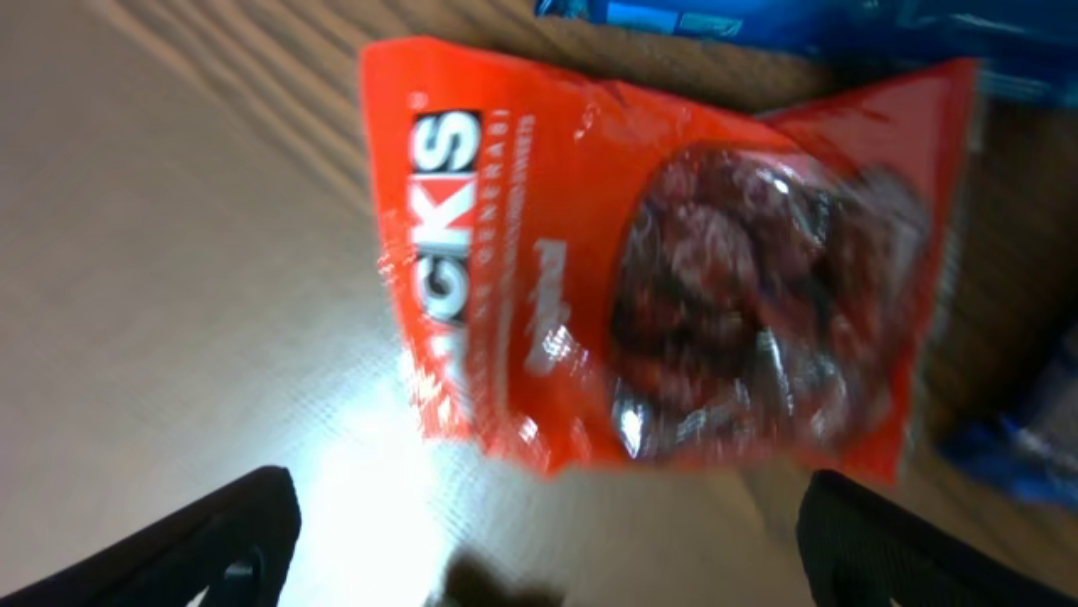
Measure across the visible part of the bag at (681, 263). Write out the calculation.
Actual size ≈ 13.5 cm
Edge pixels: (383, 251), (937, 274)
Size in pixels = √((937 − 383)² + (274 − 251)²) = 554 px
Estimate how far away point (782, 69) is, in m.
0.154
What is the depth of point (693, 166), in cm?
12.3
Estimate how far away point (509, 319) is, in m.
0.126
